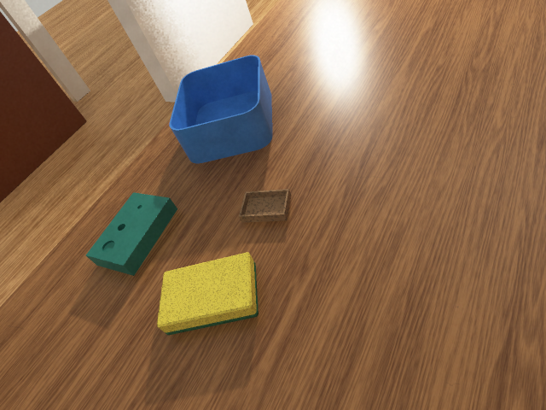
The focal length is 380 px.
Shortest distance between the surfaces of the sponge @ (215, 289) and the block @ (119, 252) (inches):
2.6
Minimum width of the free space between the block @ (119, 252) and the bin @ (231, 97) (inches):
3.8
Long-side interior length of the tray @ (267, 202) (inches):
2.4
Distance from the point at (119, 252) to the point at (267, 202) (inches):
8.4
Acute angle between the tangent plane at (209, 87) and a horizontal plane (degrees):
90
